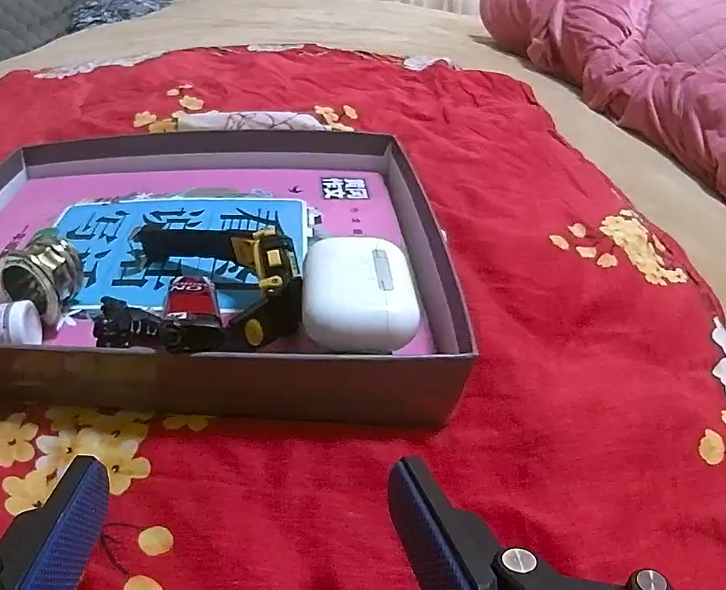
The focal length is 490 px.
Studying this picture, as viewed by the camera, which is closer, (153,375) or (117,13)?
(153,375)

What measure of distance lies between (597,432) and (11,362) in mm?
256

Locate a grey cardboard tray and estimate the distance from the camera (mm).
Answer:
(183, 383), 172 mm

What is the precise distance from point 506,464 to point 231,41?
33.80 inches

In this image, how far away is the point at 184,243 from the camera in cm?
24.1

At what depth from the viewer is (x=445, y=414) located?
0.198m

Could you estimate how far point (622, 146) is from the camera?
1.933 feet

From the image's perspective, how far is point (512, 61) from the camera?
2.987ft

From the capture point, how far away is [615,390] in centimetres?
22.2

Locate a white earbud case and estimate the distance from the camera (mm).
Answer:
[360, 292], 178 mm

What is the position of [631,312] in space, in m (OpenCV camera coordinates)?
(0.171, 0.007, 0.274)

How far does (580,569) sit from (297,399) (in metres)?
0.129

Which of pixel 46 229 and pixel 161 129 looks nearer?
pixel 46 229

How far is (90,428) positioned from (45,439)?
2.2 cm

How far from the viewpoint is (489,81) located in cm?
61.6

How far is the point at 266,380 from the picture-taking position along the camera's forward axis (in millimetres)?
173

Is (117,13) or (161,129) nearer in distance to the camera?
(161,129)

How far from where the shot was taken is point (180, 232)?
0.236 meters

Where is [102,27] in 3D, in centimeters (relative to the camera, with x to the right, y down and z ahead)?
(-64.9, -75.2, 103.5)
